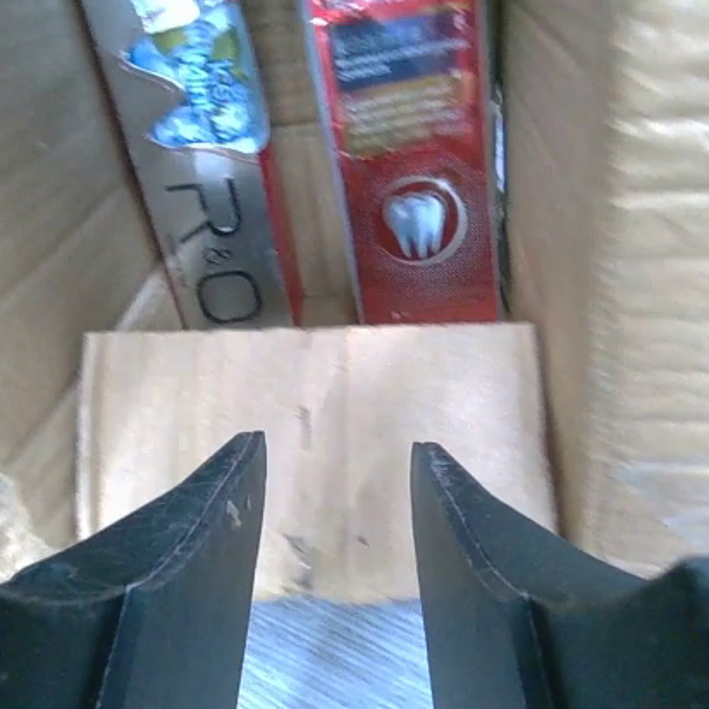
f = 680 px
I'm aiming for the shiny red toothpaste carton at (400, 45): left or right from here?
Pretty sure it's right.

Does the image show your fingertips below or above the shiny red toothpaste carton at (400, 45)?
The fingertips appear below the shiny red toothpaste carton at (400, 45) in the image.

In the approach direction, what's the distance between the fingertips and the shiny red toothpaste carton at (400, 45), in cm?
Around 13.2 cm to go.

